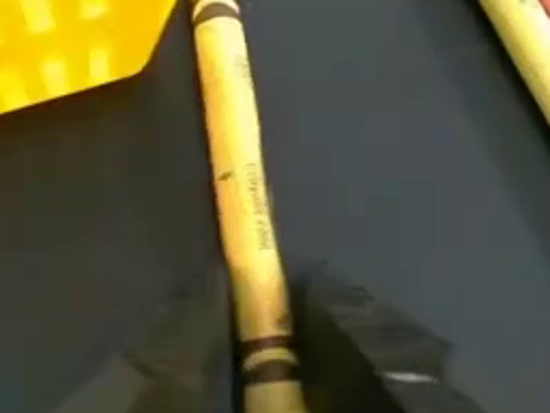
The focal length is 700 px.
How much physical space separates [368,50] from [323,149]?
0.84 inches

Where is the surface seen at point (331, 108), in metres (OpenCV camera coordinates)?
(0.009, -0.017, 0.121)

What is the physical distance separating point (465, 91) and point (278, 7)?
3.6 cm

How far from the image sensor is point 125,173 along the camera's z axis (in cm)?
11.2

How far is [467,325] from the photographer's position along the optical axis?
11.3 centimetres

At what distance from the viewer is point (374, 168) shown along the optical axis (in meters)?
0.12

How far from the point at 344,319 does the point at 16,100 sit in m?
0.06

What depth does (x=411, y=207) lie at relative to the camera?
4.65 inches

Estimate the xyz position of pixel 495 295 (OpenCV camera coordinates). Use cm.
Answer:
(3.4, 1.4, 11.6)

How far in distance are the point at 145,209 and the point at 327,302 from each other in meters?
0.04

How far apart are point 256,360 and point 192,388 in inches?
1.29

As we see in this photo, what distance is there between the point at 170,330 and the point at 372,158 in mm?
53

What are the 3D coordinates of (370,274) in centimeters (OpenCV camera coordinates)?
(1.5, 1.1, 11.3)

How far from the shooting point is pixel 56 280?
0.10 metres

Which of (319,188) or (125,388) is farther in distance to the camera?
(319,188)

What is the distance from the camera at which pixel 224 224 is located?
0.11 metres

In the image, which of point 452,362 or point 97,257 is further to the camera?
point 97,257

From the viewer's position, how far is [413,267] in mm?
115

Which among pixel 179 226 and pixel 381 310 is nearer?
pixel 381 310

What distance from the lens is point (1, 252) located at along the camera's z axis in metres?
0.10

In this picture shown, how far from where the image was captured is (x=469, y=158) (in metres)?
0.12
